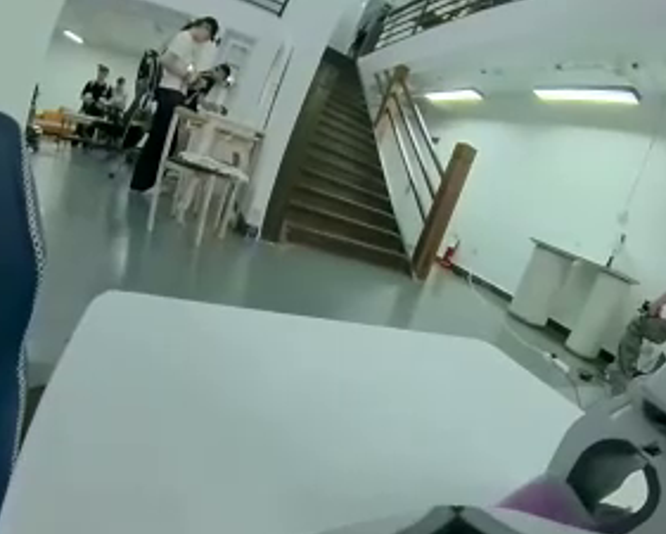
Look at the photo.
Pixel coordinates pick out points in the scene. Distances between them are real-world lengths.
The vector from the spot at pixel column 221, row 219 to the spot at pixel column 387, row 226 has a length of 1.56 m.
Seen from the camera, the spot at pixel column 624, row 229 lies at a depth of 2.31 m.
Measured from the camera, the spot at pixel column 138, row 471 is 0.19 m away.
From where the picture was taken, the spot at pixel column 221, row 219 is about 2.40 m away.
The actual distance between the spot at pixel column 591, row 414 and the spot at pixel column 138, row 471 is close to 0.28 m.
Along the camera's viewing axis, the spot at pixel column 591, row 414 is 0.17 m out.
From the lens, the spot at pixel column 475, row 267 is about 3.68 m away.
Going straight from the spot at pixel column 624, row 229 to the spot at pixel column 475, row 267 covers 1.64 m.
